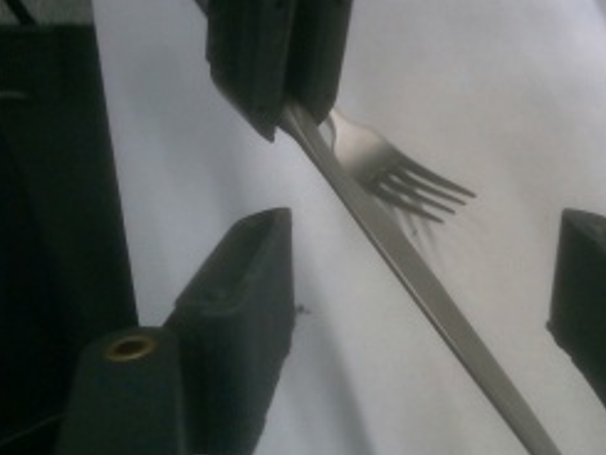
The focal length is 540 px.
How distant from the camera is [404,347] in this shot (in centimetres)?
18.4

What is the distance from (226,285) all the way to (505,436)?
0.139 m

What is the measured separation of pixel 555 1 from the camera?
0.255 meters

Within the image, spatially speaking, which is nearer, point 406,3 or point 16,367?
point 16,367

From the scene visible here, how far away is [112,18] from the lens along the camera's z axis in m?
0.227

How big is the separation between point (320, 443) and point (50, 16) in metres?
1.053

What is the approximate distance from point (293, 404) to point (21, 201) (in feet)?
0.456

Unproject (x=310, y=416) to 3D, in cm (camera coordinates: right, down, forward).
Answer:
(0.3, 6.0, 17.4)

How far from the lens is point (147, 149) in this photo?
0.677 feet

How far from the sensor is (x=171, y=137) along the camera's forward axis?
20.9 cm

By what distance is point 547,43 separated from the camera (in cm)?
24.3

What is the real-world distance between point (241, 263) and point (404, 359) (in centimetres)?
11.5

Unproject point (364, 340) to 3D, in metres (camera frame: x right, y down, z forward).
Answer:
(0.022, 0.038, 0.184)

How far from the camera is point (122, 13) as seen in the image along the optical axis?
229 millimetres

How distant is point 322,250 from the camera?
19.6 cm

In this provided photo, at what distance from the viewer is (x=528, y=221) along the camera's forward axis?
206 mm

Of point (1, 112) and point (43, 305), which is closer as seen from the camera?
point (43, 305)

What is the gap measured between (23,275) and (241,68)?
0.126 meters

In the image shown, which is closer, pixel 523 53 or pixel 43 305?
pixel 43 305

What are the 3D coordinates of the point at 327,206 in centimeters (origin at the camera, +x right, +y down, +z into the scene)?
(1.0, -0.8, 20.3)

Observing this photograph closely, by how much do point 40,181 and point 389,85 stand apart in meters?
0.151

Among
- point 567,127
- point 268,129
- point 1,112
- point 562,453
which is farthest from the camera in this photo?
point 1,112

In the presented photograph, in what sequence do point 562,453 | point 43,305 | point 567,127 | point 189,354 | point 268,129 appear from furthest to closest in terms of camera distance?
1. point 567,127
2. point 43,305
3. point 562,453
4. point 268,129
5. point 189,354
